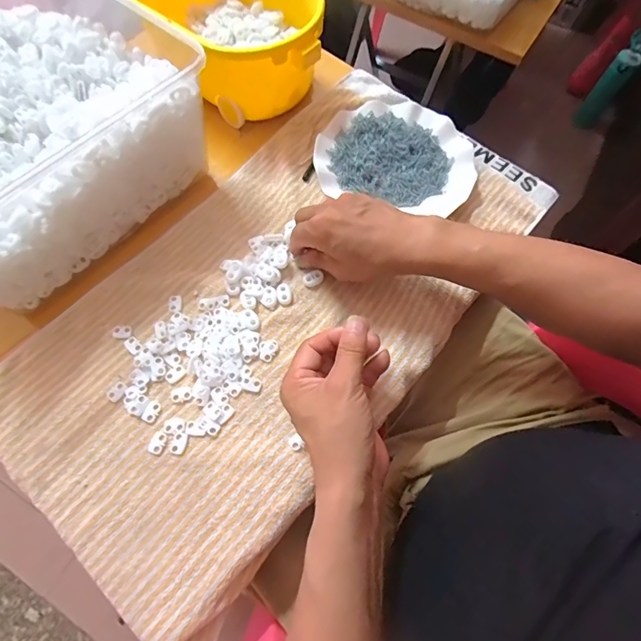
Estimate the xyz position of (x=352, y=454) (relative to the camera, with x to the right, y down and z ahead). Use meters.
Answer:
(0.022, 0.091, 0.264)

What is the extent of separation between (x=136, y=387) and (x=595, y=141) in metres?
1.603

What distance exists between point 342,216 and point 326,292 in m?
0.090

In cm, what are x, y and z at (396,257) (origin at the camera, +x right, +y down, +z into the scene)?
(6.7, -5.5, 34.2)

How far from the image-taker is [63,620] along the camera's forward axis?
70.6 centimetres

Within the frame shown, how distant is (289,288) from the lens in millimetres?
406

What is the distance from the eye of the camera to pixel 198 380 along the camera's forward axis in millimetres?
367

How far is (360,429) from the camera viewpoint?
0.271 meters

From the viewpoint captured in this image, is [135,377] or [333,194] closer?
[135,377]

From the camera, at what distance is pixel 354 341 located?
30.4cm

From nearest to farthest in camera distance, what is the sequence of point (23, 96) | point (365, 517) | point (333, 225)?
point (365, 517)
point (333, 225)
point (23, 96)

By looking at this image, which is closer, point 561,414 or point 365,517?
point 365,517

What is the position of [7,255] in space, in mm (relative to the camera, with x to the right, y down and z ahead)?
(-257, -53, 320)

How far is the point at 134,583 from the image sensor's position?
1.010 ft

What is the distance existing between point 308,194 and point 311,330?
0.173m

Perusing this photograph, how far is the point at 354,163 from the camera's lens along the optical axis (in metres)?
0.458

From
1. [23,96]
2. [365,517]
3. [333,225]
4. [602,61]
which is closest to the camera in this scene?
[365,517]

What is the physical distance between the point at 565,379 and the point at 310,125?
0.420 metres

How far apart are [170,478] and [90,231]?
0.801 ft

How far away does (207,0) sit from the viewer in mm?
532

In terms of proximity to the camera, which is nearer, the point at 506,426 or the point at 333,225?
the point at 333,225

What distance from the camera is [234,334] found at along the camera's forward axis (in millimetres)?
383

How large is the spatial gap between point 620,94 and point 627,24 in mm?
176
